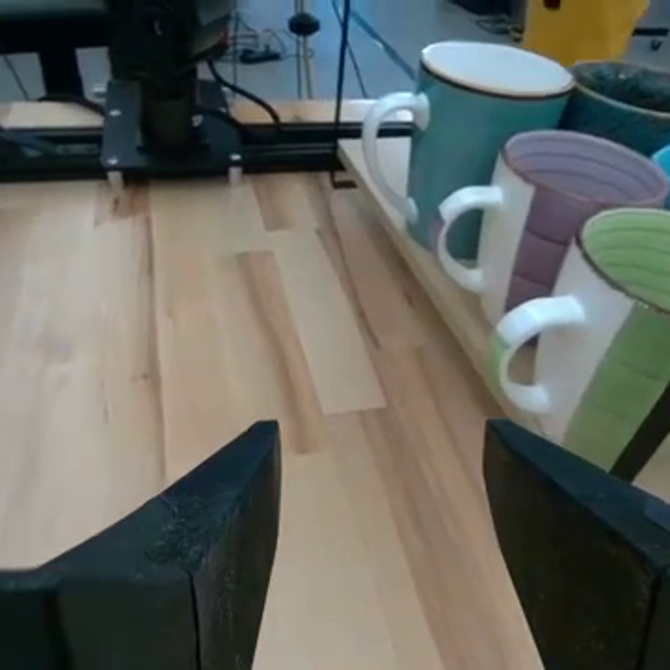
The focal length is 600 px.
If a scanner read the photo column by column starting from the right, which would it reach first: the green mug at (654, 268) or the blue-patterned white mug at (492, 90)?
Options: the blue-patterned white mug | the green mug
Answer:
the green mug
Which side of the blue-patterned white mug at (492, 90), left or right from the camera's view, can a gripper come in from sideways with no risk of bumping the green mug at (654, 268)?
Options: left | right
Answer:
left
